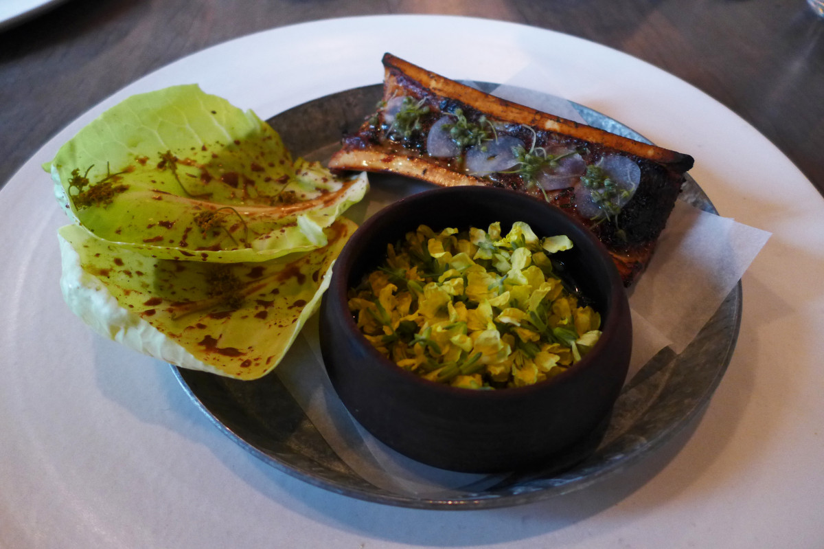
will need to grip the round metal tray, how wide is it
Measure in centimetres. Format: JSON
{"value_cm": 20.2}
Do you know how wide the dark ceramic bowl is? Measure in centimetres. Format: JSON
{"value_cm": 10.2}
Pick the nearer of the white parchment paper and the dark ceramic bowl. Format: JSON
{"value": "dark ceramic bowl"}
